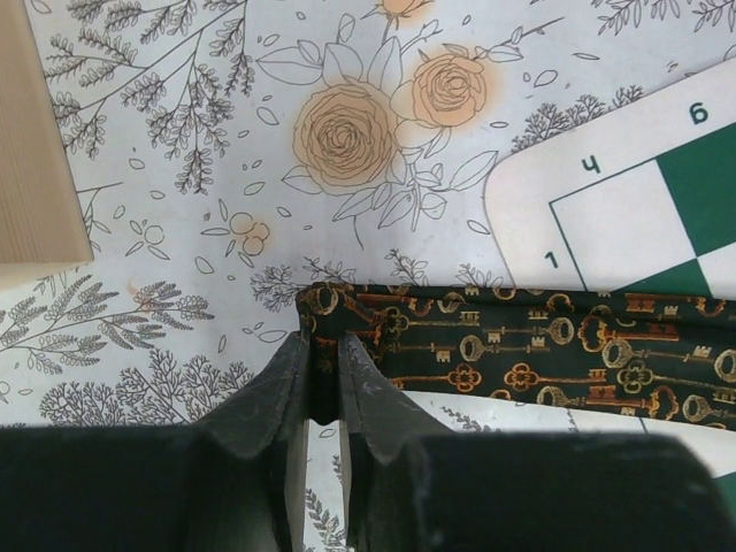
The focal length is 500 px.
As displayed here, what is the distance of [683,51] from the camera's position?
0.176 metres

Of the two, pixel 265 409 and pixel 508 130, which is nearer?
pixel 265 409

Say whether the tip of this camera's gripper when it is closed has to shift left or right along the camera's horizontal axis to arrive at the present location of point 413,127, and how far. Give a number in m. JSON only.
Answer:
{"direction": "right", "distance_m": 0.030}

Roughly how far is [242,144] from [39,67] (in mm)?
92

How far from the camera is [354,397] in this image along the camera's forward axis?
9.3 cm

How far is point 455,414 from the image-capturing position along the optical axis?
0.187 metres

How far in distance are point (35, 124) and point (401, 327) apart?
0.519 feet

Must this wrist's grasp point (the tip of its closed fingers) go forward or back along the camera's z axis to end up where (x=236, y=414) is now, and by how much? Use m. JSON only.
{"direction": "back", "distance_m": 0.067}

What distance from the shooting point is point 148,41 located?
0.620ft

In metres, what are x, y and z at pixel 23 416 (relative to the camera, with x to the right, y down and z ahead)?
(-0.149, 0.061, 0.200)

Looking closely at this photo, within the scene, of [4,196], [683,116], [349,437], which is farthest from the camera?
[683,116]

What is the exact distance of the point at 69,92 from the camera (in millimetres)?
192

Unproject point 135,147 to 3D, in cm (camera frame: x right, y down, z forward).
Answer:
(-9.4, -5.1, 19.1)

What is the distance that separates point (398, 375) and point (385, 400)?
8.7 cm

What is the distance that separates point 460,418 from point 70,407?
0.526ft

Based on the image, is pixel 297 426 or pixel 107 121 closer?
pixel 297 426

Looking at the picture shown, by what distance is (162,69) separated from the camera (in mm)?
189

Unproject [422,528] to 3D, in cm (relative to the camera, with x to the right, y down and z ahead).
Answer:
(0.4, 1.7, 3.2)

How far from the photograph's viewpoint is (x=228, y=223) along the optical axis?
19.0 centimetres

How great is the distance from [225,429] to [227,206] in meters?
0.131

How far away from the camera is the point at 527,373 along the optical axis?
0.172 metres

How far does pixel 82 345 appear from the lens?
19.7cm

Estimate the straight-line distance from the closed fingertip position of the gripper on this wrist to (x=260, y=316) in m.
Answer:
0.051

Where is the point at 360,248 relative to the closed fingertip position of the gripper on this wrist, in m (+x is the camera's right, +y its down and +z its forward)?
(0.010, -0.030, 0.038)

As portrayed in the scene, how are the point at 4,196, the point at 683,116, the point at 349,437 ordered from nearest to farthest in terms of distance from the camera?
the point at 349,437 → the point at 4,196 → the point at 683,116

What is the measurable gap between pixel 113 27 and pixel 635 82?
19.7 centimetres

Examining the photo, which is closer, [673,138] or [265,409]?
[265,409]
